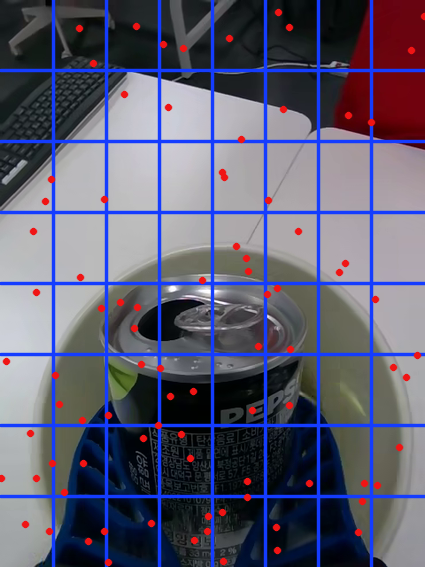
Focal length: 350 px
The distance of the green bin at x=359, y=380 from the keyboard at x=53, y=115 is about 70 cm.
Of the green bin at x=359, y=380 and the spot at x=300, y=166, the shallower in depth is the green bin at x=359, y=380.
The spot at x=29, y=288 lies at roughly 51 cm from the camera.
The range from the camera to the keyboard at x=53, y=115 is 65 cm.
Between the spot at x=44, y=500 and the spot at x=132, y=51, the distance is 254 cm.
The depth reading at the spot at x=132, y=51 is 215 cm.
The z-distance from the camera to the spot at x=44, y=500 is 18 cm.
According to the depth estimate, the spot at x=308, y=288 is 23 cm from the camera.
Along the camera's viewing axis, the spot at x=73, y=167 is 61 cm out.
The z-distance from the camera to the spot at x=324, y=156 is 56 cm.
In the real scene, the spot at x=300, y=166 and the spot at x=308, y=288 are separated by 38 cm, point to point.
